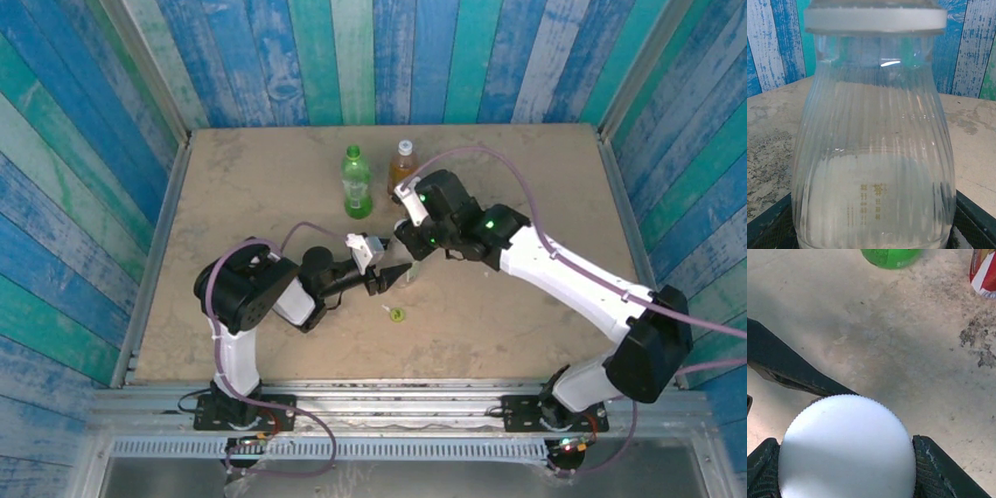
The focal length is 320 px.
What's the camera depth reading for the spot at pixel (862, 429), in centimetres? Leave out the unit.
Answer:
9.0
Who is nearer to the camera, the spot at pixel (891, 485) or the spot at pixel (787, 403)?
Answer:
spot at pixel (891, 485)
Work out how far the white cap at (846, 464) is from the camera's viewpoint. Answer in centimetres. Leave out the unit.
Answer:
8.9
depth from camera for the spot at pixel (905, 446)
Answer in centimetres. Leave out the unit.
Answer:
9.1
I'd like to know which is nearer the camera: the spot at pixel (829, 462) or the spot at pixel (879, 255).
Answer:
spot at pixel (829, 462)
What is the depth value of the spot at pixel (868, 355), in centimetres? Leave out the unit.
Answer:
31.1
